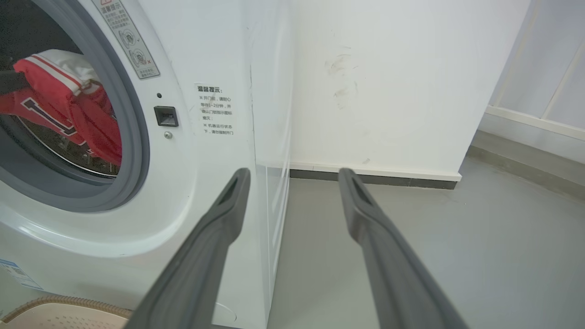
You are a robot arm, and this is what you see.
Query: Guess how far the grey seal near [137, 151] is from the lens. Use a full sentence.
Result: Relative to the camera, the grey seal near [137, 151] sits at a depth of 27.2 centimetres.
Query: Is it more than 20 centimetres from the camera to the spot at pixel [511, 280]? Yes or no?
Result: yes
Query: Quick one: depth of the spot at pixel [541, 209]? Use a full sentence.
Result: The spot at pixel [541, 209] has a depth from the camera of 83.4 centimetres.
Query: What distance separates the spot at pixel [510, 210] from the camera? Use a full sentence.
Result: The distance between the lens and the spot at pixel [510, 210] is 83.1 centimetres.
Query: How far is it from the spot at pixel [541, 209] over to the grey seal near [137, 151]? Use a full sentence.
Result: The spot at pixel [541, 209] and the grey seal near [137, 151] sit about 131.2 centimetres from each other.
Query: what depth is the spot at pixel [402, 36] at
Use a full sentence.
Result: The camera depth at the spot at pixel [402, 36] is 68.5 centimetres.
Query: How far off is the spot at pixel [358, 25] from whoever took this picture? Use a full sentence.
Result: In this image, the depth of the spot at pixel [358, 25] is roughly 68.8 centimetres.
